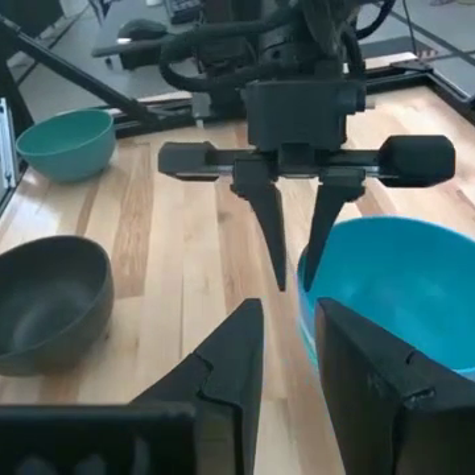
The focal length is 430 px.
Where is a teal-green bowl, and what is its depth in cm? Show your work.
Location: (62, 153)
Endpoints: (25, 160), (114, 134)
Size in the image = sqrt((114 - 25)^2 + (160 - 134)^2) = 93 px
Real size: about 13.1 cm
Depth = focal length * real size / size in the image = 430 * 13.1 / 93 = 60.6 cm
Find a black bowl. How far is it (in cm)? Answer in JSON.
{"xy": [27, 317], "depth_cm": 43.5}
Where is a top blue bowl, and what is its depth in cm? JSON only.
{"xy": [417, 277], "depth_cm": 34.9}
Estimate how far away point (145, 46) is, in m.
1.00
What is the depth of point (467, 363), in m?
0.29
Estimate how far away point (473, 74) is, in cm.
278.0
